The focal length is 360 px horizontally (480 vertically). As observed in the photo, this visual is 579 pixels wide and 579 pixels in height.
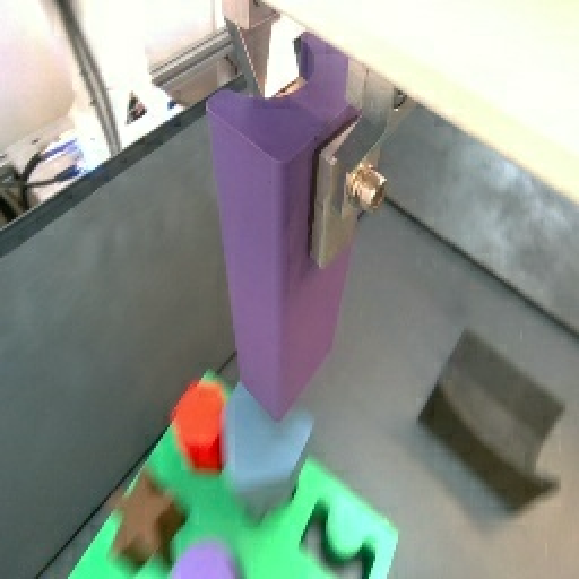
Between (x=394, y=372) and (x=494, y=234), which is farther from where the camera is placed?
(x=494, y=234)

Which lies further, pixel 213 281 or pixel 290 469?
pixel 213 281

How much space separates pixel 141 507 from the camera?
0.284 meters

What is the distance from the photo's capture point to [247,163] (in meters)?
0.130

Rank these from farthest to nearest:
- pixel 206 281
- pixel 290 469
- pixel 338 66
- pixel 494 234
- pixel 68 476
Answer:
pixel 494 234, pixel 206 281, pixel 68 476, pixel 290 469, pixel 338 66

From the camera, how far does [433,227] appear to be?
566mm

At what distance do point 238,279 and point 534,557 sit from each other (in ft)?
1.276

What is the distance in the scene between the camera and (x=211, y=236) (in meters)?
0.441

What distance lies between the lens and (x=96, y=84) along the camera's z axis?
1.524ft

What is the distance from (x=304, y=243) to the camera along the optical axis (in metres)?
0.159

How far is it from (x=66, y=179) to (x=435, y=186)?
0.588 m

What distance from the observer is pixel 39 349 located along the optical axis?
34.0 cm

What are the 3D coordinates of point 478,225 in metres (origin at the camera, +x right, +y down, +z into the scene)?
(0.296, -0.076, 0.533)

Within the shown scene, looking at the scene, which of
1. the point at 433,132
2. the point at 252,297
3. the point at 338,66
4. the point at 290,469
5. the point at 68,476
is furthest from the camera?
the point at 433,132

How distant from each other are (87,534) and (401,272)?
46.8 centimetres

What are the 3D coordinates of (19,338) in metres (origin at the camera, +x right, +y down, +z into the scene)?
(-0.249, 0.033, 0.330)

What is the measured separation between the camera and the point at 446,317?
0.494 meters

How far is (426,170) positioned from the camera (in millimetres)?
572

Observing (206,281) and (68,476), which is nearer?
(68,476)

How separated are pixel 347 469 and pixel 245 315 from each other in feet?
0.862

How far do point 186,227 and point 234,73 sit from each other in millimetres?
736

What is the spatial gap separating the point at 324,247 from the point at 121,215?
303 mm

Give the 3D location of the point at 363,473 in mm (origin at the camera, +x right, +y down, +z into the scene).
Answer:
(90, 153, 395)
